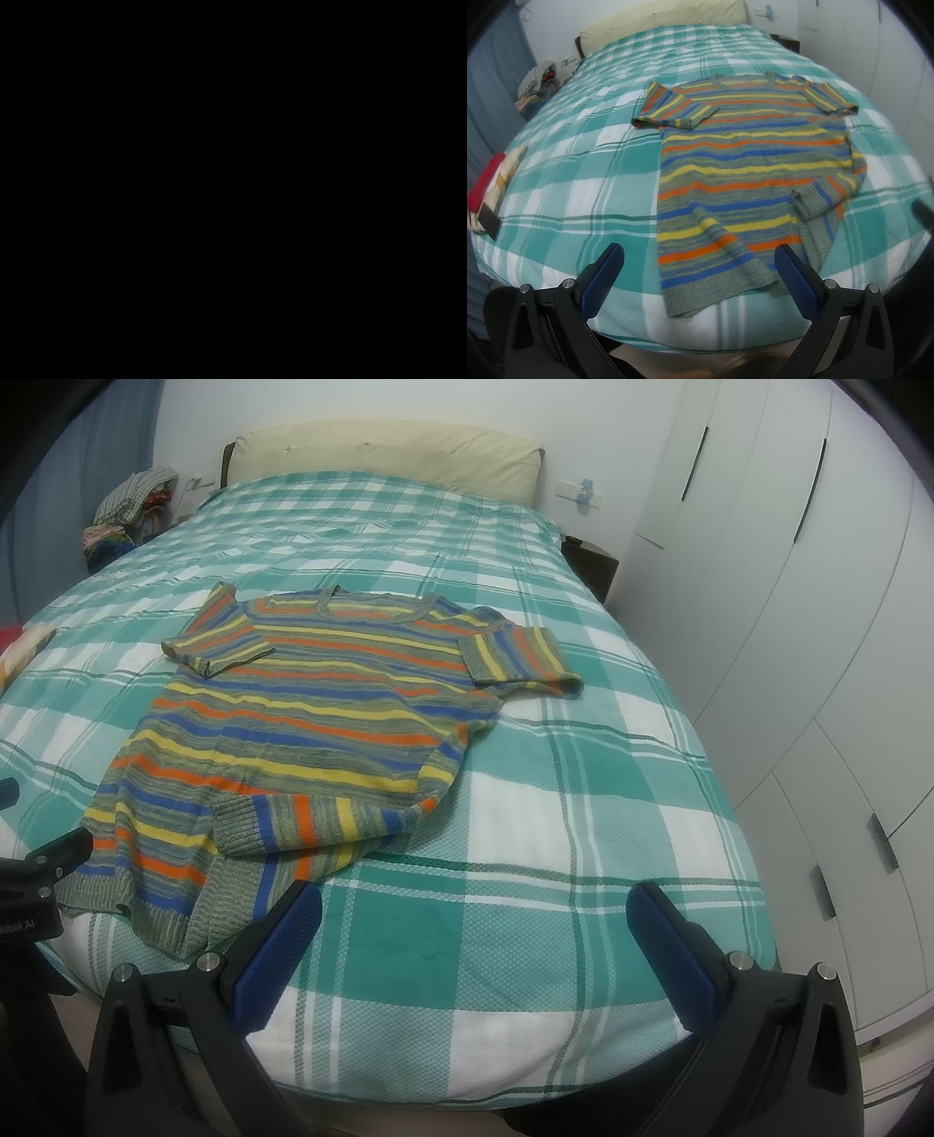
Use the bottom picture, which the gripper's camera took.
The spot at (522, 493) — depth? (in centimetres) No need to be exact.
Roughly 127 centimetres from the viewpoint.
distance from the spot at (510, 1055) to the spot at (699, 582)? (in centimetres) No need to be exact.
Just about 159 centimetres.
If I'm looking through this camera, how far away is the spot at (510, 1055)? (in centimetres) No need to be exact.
Roughly 17 centimetres.
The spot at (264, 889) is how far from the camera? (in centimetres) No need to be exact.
That's 19 centimetres.
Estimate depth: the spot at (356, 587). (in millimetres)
484 millimetres, roughly.
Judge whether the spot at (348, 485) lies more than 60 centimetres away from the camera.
yes
